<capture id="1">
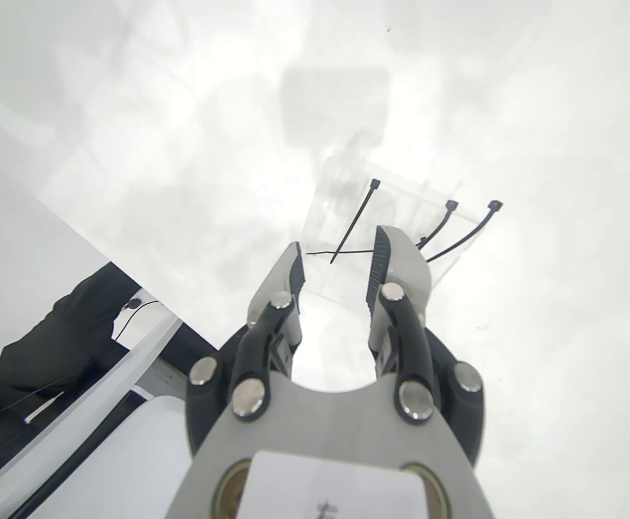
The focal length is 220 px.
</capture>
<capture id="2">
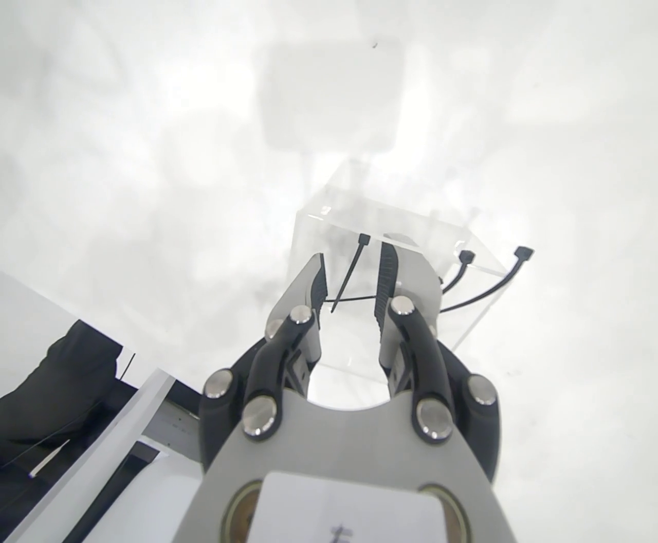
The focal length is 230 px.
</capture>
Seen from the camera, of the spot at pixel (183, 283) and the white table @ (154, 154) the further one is the spot at pixel (183, 283).
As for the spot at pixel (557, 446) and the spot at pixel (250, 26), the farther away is the spot at pixel (557, 446).
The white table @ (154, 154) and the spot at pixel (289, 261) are 9.7 centimetres apart.
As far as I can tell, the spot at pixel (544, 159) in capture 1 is 13.2 centimetres from the camera.
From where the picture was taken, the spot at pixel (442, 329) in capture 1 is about 20.3 centimetres away.
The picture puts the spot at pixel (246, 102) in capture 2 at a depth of 11.3 centimetres.
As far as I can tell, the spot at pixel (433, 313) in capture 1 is 19.8 centimetres from the camera.
